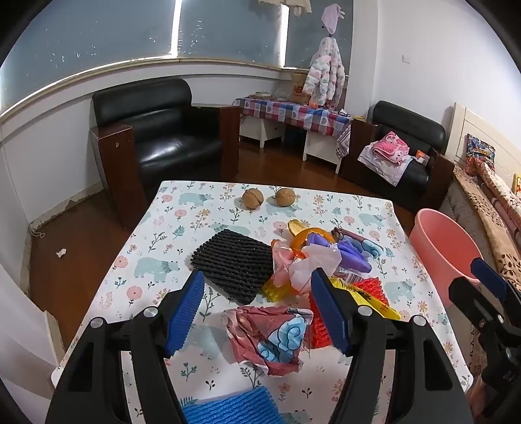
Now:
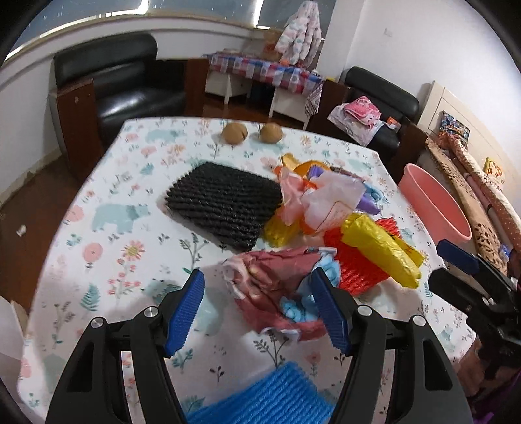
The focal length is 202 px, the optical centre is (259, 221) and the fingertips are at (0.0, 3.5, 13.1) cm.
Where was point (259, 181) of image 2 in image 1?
[261, 250]
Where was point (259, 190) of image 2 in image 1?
[260, 258]
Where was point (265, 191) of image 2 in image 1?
[265, 259]
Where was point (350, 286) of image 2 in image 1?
[319, 339]
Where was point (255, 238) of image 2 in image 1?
[253, 295]
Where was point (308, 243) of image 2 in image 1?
[298, 299]
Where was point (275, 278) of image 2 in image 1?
[255, 328]
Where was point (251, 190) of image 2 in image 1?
[254, 258]
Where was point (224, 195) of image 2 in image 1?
[233, 261]
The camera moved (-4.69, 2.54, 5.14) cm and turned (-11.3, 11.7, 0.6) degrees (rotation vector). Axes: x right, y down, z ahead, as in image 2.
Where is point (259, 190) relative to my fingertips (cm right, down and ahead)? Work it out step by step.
Match in image 1: (260, 258)
Lens distortion: small
Corrected for the turn = (260, 258) rotated by (11.3, -11.7, -0.6) degrees = (219, 218)
Parallax in x = 219 - 259 = -40 px
Pixels from centre = 219 - 259 = -40 px
Depth = (focal length * move right - pixels from centre * move ahead) / parallax = (202 * (-4.69) - (-40) * 5.14) / (-40) = (-947.38 - (-205.6)) / (-40) = -741.78 / (-40) = 18.5 cm
Right of the camera = (x - centre x) * depth / focal length = (259 - 259) * 18.5 / 202 = 0.0 cm
Down from the camera = (y - centre y) * depth / focal length = (190 - 221) * 18.5 / 202 = -2.8 cm
Offset = (right, down, depth) - fingertips = (0.0, -2.8, 18.5) - (0.0, 3.5, 13.1) = (0.0, -6.3, 5.4) cm
If I closed now, would that point be between the fingertips? no
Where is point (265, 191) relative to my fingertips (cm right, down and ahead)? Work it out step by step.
Match in image 1: (265, 259)
Lens distortion: small
Corrected for the turn = (265, 259) rotated by (11.3, -11.7, -0.6) degrees = (224, 219)
Parallax in x = 224 - 265 = -41 px
Pixels from centre = 224 - 259 = -35 px
Depth = (focal length * move right - pixels from centre * move ahead) / parallax = (202 * (-4.69) - (-35) * 5.14) / (-41) = (-947.38 - (-179.9)) / (-41) = -767.48 / (-41) = 18.7 cm
Right of the camera = (x - centre x) * depth / focal length = (265 - 259) * 18.7 / 202 = 0.6 cm
Down from the camera = (y - centre y) * depth / focal length = (191 - 221) * 18.7 / 202 = -2.8 cm
Offset = (right, down, depth) - fingertips = (0.6, -2.8, 18.7) - (0.0, 3.5, 13.1) = (0.6, -6.3, 5.6) cm
If I closed now, would that point be between the fingertips? no
